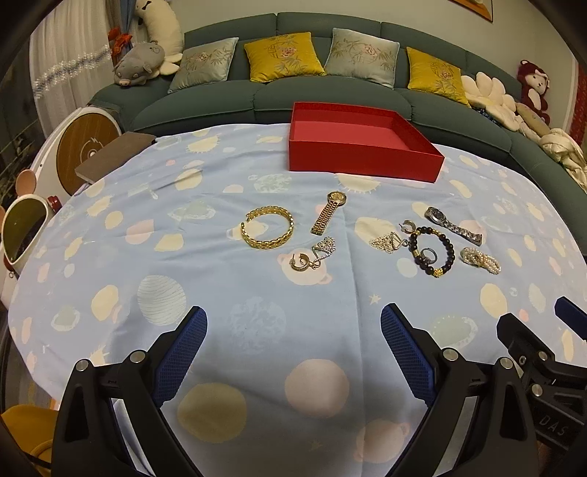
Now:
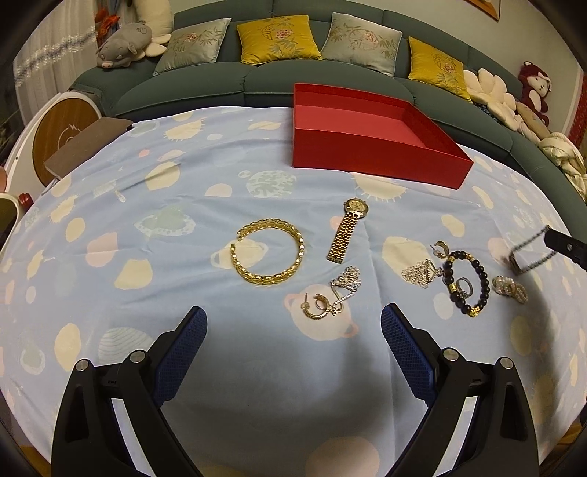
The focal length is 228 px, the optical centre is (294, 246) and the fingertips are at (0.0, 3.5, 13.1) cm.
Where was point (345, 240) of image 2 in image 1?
[326, 219]
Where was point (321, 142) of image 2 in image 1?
[312, 151]
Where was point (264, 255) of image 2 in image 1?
[265, 231]
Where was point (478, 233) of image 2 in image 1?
[450, 216]
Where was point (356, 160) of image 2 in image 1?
[342, 163]
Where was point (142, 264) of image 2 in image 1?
[176, 236]
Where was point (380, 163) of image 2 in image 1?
[363, 164]
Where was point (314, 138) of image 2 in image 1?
[307, 147]
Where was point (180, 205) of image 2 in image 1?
[204, 199]
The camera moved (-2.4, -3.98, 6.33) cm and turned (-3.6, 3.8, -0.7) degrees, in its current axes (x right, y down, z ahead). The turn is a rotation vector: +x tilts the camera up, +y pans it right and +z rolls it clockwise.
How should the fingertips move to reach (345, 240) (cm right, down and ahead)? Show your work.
In image 1: (326, 219)
Lens distortion: small
With the camera's turn undone = (326, 219) rotated by (3.6, -3.8, 0.7) degrees = (311, 205)
Disparity in y = 205 - 240 = -35 px
Pixels from centre = 205 - 246 = -41 px
Depth = (focal length * move down - pixels from centre * move ahead) / disparity = (228 * (-3.98) - (-41) * 6.33) / (-35) = (-907.44 - (-259.53)) / (-35) = -647.91 / (-35) = 18.5 cm
Right of the camera = (x - centre x) * depth / focal length = (345 - 294) * 18.5 / 228 = 4.1 cm
Down from the camera = (y - centre y) * depth / focal length = (240 - 246) * 18.5 / 228 = -0.5 cm
Offset = (right, down, depth) - fingertips = (4.1, -0.5, 18.5) - (0.0, 3.5, 13.1) = (4.1, -4.0, 5.4) cm
Between the fingers? no
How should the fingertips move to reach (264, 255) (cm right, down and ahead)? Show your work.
In image 1: (265, 231)
Lens distortion: small
With the camera's turn undone = (265, 231) rotated by (3.6, -3.8, 0.7) degrees = (250, 216)
Disparity in y = 216 - 255 = -39 px
Pixels from centre = 216 - 246 = -30 px
Depth = (focal length * move down - pixels from centre * move ahead) / disparity = (228 * (-3.98) - (-30) * 6.33) / (-39) = (-907.44 - (-189.9)) / (-39) = -717.54 / (-39) = 18.4 cm
Right of the camera = (x - centre x) * depth / focal length = (264 - 294) * 18.4 / 228 = -2.4 cm
Down from the camera = (y - centre y) * depth / focal length = (255 - 246) * 18.4 / 228 = 0.7 cm
Offset = (right, down, depth) - fingertips = (-2.4, 0.7, 18.4) - (0.0, 3.5, 13.1) = (-2.4, -2.8, 5.3) cm
Between the fingers? no
